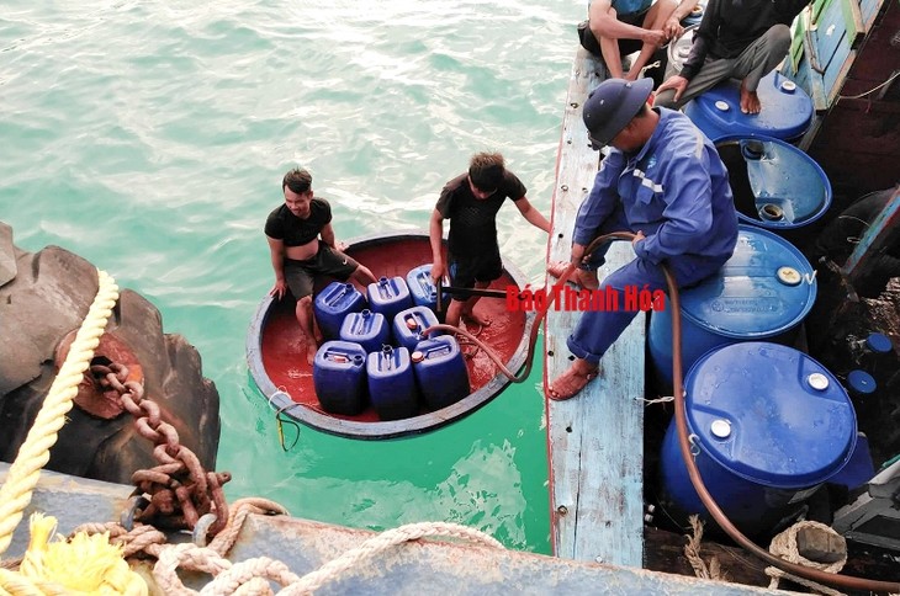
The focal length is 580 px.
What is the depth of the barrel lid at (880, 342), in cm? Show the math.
Edges: (865, 343), (892, 343)
Physical span ≈ 16.3 cm
Apparent span = 892 - 865 = 27 px
Distance from the camera = focal length * physical span / apparent span = 580 * 16.3 / 27 = 350.1 cm
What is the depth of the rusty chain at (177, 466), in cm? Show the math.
Edges: (88, 372), (228, 517)
Physical span ≈ 39.9 cm
Apparent span = sqrt((228 - 88)^2 + (517 - 372)^2) = 202 px
Distance from the camera = focal length * physical span / apparent span = 580 * 39.9 / 202 = 114.6 cm
